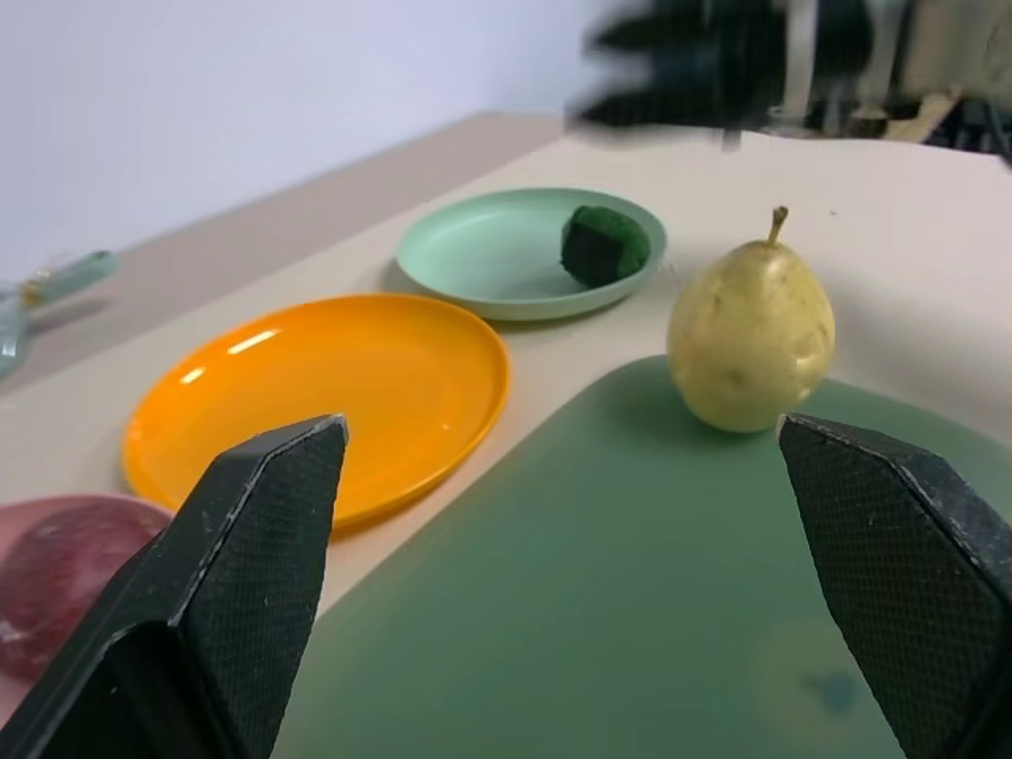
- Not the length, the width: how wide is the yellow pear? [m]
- approx. 0.073 meters
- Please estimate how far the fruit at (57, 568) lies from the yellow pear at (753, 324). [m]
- approx. 0.266 meters
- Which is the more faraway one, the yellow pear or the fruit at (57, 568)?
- the yellow pear
